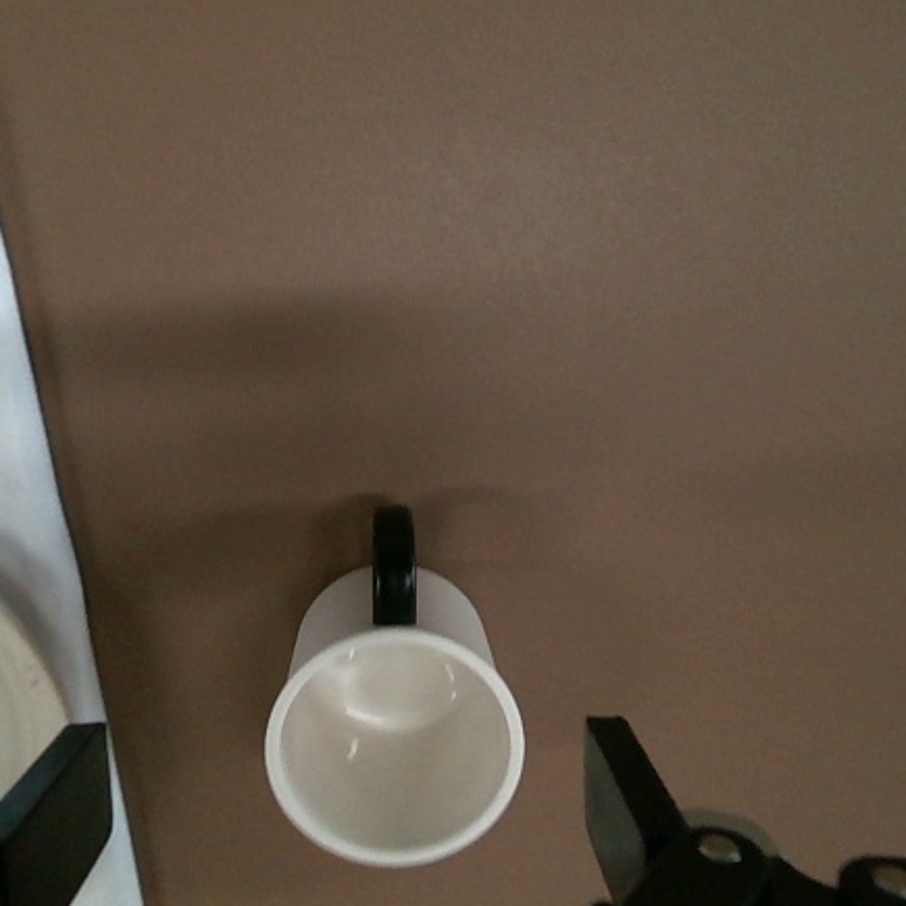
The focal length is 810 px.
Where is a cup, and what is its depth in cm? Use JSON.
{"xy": [392, 730], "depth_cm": 37.5}
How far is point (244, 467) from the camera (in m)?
0.357
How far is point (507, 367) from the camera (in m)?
0.351
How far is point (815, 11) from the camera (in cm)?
32.5
